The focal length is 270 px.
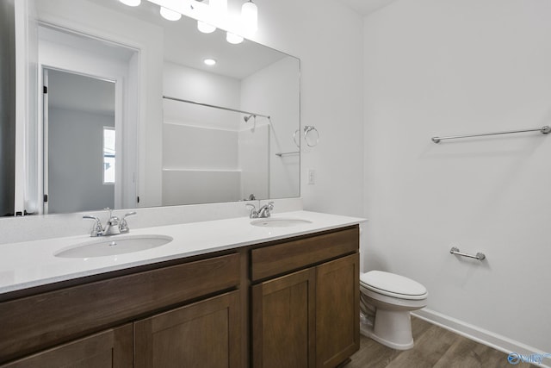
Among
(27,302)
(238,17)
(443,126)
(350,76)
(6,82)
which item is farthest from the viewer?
(350,76)

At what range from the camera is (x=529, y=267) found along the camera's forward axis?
158cm

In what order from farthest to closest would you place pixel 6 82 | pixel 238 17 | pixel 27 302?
1. pixel 238 17
2. pixel 6 82
3. pixel 27 302

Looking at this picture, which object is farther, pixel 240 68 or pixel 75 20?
pixel 240 68

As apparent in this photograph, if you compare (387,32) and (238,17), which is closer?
(238,17)

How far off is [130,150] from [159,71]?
0.45 meters

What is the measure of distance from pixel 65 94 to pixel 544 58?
248cm

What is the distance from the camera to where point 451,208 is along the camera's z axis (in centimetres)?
191

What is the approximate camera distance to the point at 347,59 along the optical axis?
7.48 feet

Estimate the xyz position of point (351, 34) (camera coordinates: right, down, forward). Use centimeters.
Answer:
(67, -131, 232)

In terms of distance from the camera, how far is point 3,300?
61 centimetres

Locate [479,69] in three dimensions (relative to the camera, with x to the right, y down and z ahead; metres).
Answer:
(1.36, -0.76, 1.77)

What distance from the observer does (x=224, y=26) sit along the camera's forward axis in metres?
1.59

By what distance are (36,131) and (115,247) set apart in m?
0.57

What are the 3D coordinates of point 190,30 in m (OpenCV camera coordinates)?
(-0.47, -0.86, 1.49)

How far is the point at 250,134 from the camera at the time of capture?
1.75 metres

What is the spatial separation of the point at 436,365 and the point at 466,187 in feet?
3.72

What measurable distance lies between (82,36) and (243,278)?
1248 millimetres

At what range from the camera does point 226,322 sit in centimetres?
96

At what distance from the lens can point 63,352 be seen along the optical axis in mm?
669

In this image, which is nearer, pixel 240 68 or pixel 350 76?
pixel 240 68

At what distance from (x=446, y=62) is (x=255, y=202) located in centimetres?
171

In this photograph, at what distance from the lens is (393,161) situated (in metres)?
2.24
